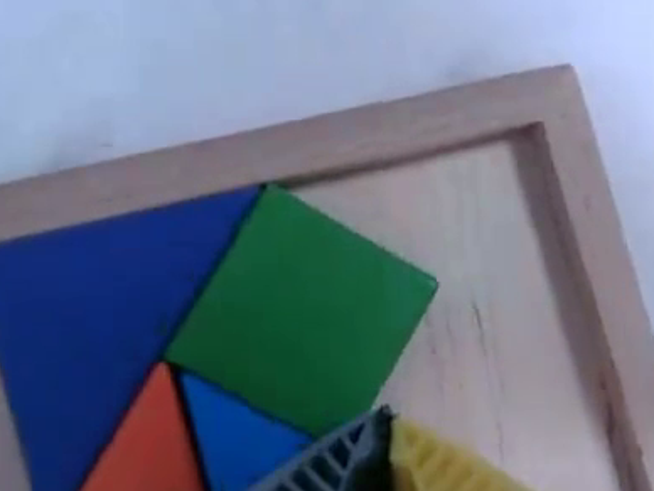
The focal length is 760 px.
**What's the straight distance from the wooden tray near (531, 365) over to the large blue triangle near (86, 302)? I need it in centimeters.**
My estimate is 8.0 centimeters.

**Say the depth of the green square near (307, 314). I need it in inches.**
Depth: 5.2 inches.

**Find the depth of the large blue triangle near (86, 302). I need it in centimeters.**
About 12.7 centimeters from the camera.

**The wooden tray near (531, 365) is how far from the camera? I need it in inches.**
5.8 inches or so.

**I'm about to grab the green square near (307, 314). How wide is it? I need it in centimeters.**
Approximately 3.5 centimeters.

